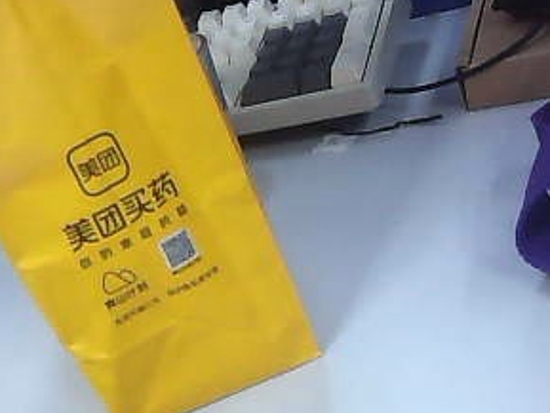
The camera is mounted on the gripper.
How much distance separates the camera from the surface at (353, 305)?
39.0 cm
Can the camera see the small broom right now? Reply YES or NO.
NO
By how much does the camera's distance to the surface at (444, 236) exceed its distance to the surface at (392, 349)?
6.0 cm
Where in the image do you see the standing yellow paper bag, and how far from the camera (in cm)?
(73, 115), 29.5 cm
